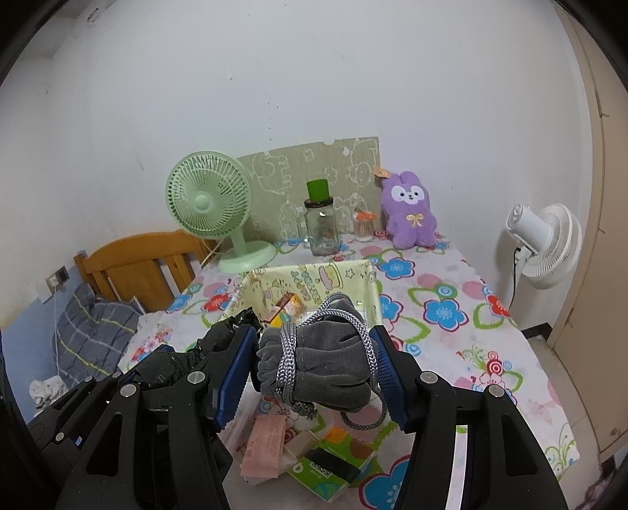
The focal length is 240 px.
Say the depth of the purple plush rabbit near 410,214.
54.9 cm

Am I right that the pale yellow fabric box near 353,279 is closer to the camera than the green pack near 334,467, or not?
no

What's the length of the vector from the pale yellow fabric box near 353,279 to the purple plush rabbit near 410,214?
29.7 cm

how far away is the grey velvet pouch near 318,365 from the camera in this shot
9.5 cm

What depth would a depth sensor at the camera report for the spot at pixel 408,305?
38.9 cm

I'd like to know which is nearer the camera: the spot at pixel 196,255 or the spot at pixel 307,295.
the spot at pixel 307,295

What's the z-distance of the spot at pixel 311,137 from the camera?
59.7 cm

